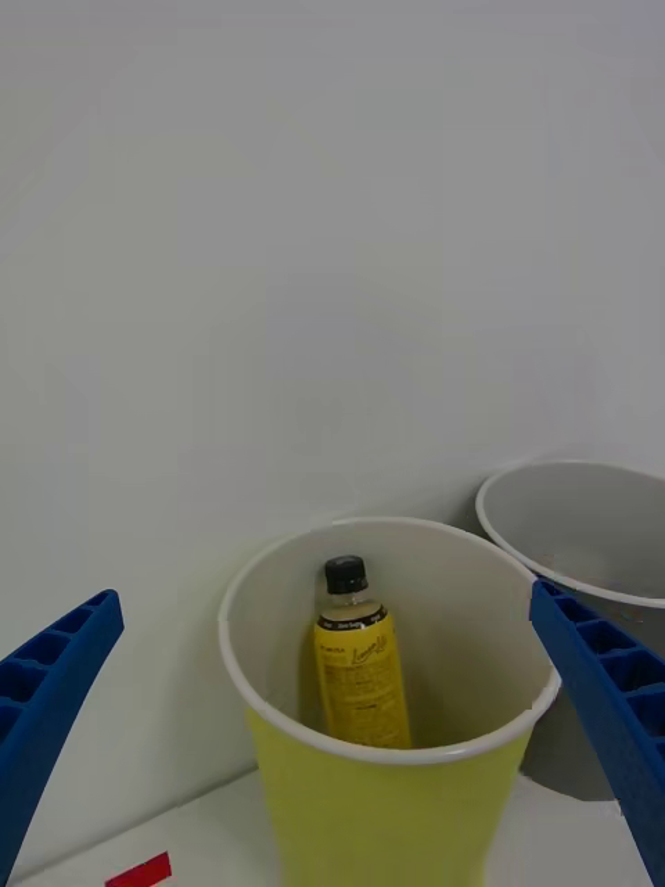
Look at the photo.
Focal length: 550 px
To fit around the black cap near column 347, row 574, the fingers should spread 3.0 cm.
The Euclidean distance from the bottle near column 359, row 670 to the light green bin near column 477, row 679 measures 9.0 cm.
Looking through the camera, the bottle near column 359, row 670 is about 37.8 cm away.
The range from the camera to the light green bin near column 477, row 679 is 39.6 cm.
